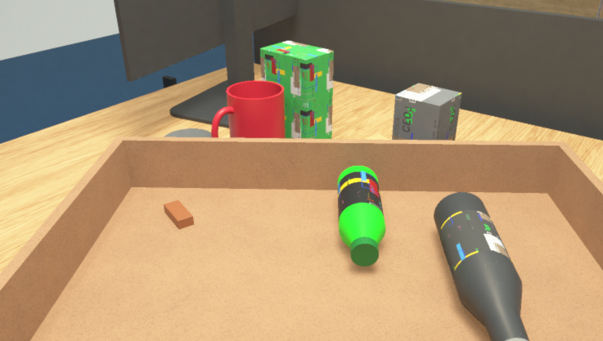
Query: What distance is the box near (x=302, y=87) from the camera at? Measure in centimeters. Use a full sentence.
Result: The camera is separated from the box near (x=302, y=87) by 79.3 cm.
Query: Depth reading at the bottle near (x=484, y=275)? Measure in centimeters. Use a full sentence.
Result: From the lens, the bottle near (x=484, y=275) is about 49.0 cm away.
Query: Depth reading at the monitor near (x=196, y=28)? Measure in centimeters. Use a full sentence.
Result: The camera sees the monitor near (x=196, y=28) at a depth of 90.1 cm.
Query: Would the point at (x=592, y=178) be farther from the viewpoint than the point at (x=222, y=127)?
Result: No.
Query: The box near (x=302, y=87) is how far from the monitor near (x=196, y=28)? Measure in centimeters. Use a full sentence.
Result: The real-world distance between the monitor near (x=196, y=28) and the box near (x=302, y=87) is approximately 23.5 cm.
Query: From where the camera sits, does the point at (x=368, y=190) lie nearer than the point at (x=200, y=172)?
Result: Yes.
